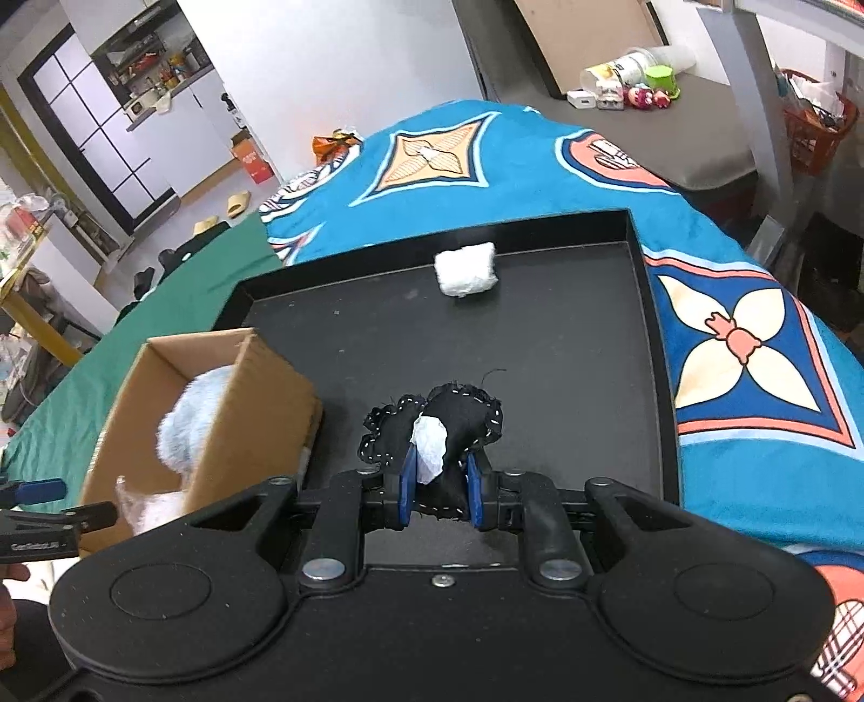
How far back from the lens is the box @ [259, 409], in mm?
Its depth is about 228mm.
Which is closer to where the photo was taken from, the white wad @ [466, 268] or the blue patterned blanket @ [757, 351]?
The blue patterned blanket, I think.
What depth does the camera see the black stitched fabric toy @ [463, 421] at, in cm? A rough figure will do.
I'd estimate 14cm.
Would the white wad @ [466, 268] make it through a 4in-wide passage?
yes
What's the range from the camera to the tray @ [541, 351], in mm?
I'd estimate 271mm.
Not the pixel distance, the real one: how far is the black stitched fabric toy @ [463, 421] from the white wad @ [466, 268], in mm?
Around 185mm.
